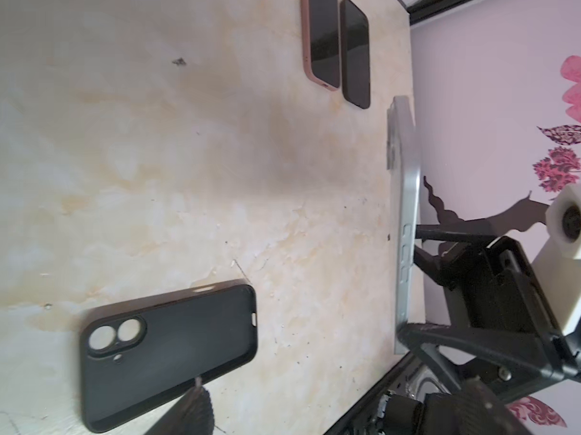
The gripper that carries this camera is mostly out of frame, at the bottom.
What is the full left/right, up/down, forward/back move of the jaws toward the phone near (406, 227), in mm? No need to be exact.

36 mm to the right, 19 mm up, 71 mm forward

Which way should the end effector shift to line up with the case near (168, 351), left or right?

left

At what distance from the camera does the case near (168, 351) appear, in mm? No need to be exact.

265 mm

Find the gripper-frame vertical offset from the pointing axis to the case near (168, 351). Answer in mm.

120 mm down

